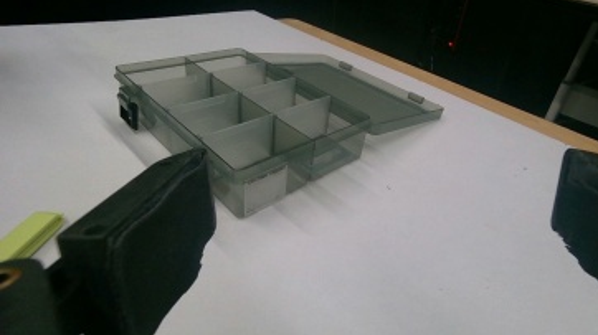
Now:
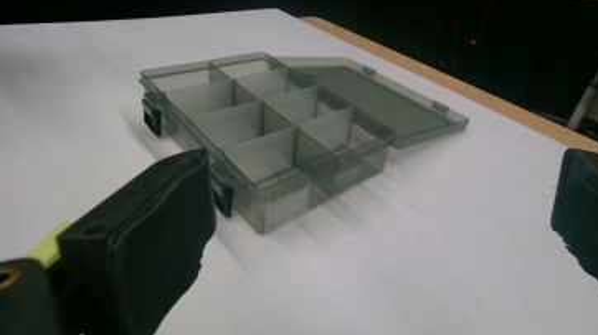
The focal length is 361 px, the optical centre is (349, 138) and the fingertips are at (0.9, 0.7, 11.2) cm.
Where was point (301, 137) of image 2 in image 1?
[278, 124]
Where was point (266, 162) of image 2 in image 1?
[244, 149]
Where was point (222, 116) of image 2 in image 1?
[199, 106]
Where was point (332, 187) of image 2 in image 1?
[310, 169]
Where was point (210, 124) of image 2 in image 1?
[187, 114]
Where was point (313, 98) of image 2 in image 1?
[290, 89]
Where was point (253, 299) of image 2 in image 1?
[233, 278]
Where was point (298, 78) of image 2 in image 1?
[275, 72]
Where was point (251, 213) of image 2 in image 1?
[230, 198]
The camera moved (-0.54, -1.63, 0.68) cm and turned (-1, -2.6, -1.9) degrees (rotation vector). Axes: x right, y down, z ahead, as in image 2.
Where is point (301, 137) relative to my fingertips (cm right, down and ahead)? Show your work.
Match in image 1: (278, 124)
Lens distortion: small
Corrected for the turn = (278, 124) rotated by (1, 2.6, 1.9) degrees = (295, 116)
Parallax in y = 116 − 137 = -21 px
Pixels from centre = 116 − 138 = -22 px
Depth = (focal length × move down − pixels from centre × move ahead) ÷ parallax = (361 × (-1.63) − (-22) × 0.68) ÷ (-21) = (-588.43 − (-14.96)) ÷ (-21) = -573.47 ÷ (-21) = 27.3 cm
Right of the camera = (x − centre x) × depth ÷ focal length = (301 − 349) × 27.3 ÷ 361 = -3.6 cm
Down from the camera = (y − centre y) × depth ÷ focal length = (137 − 138) × 27.3 ÷ 361 = -0.1 cm
Offset = (right, down, depth) − fingertips = (-3.6, -0.1, 27.3) − (0.9, 0.7, 11.2) = (-4.5, -0.8, 16.1) cm
Between the fingers? no
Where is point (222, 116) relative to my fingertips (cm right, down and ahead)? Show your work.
Match in image 1: (199, 106)
Lens distortion: small
Corrected for the turn = (199, 106) rotated by (1, 2.6, 1.9) degrees = (219, 96)
Parallax in y = 96 − 116 = -20 px
Pixels from centre = 96 − 138 = -42 px
Depth = (focal length × move down − pixels from centre × move ahead) ÷ parallax = (361 × (-1.63) − (-42) × 0.68) ÷ (-20) = (-588.43 − (-28.56)) ÷ (-20) = -559.87 ÷ (-20) = 28.0 cm
Right of the camera = (x − centre x) × depth ÷ focal length = (222 − 349) × 28.0 ÷ 361 = -9.9 cm
Down from the camera = (y − centre y) × depth ÷ focal length = (116 − 138) × 28.0 ÷ 361 = -1.7 cm
Offset = (right, down, depth) − fingertips = (-9.9, -1.7, 28.0) − (0.9, 0.7, 11.2) = (-10.8, -2.4, 16.8) cm
Between the fingers? no
